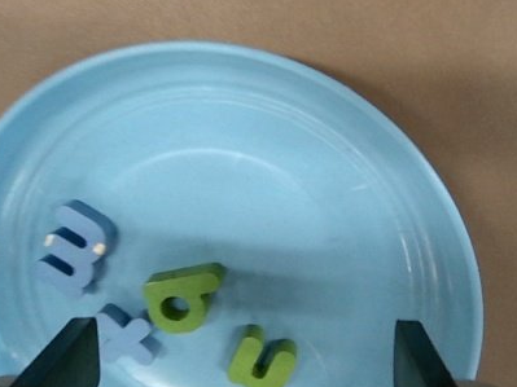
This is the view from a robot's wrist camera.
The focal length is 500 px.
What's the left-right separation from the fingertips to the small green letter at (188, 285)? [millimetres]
24 mm to the left
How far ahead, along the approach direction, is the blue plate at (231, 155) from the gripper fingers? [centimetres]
Approximately 3.2 cm
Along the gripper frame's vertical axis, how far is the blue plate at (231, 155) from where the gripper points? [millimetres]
61 mm up
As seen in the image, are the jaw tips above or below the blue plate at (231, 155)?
Below
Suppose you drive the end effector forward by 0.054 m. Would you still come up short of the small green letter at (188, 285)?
Nope
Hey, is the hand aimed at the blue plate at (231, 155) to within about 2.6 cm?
Nope
